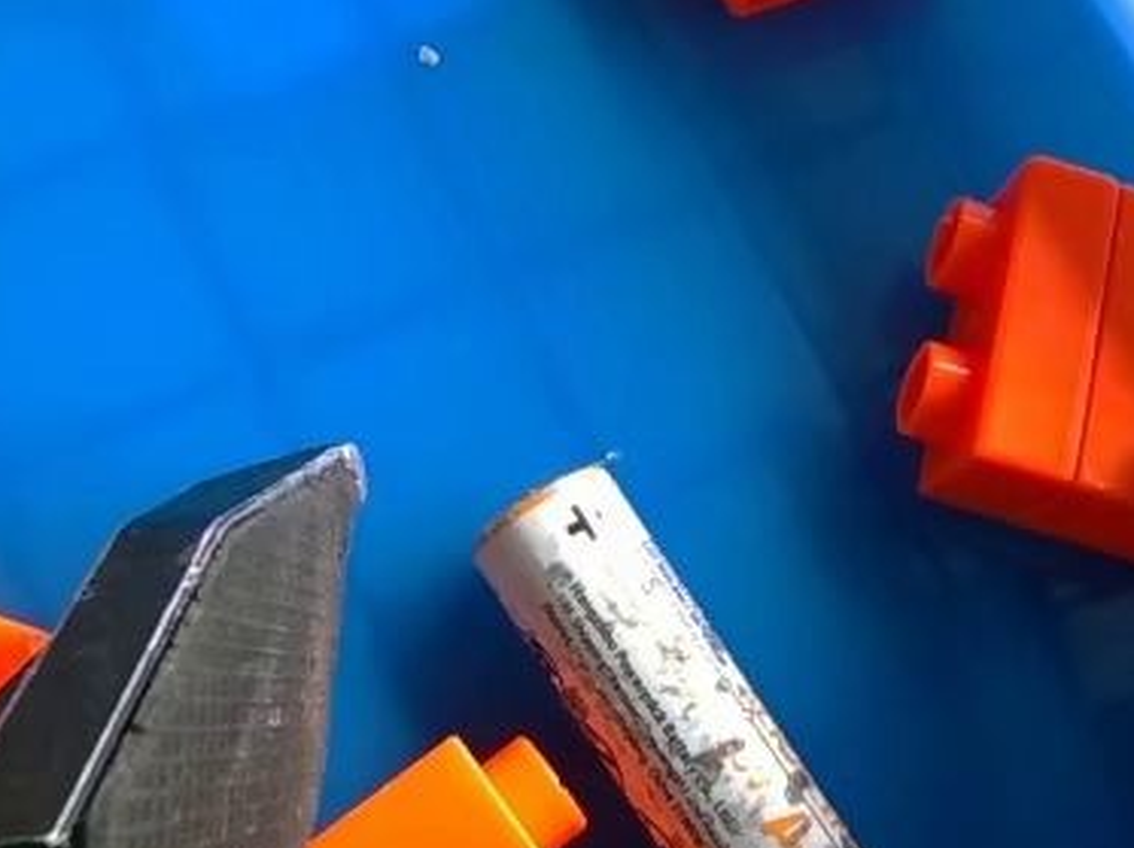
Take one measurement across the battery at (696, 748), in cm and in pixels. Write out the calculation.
Physical span ≈ 1.3 cm
Edge pixels: (628, 793), (763, 705)
Apparent span = sqrt((763 - 628)^2 + (793 - 705)^2) = 161 px
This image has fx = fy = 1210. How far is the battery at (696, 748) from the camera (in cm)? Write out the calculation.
Distance = focal length * physical span / apparent span = 1210 * 1.3 / 161 = 9.8 cm
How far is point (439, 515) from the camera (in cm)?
11.1
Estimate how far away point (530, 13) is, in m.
0.129
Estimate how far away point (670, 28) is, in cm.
13.0
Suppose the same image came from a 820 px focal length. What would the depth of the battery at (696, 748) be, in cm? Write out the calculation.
Distance = focal length * physical span / apparent span = 820 * 1.3 / 161 = 6.6 cm
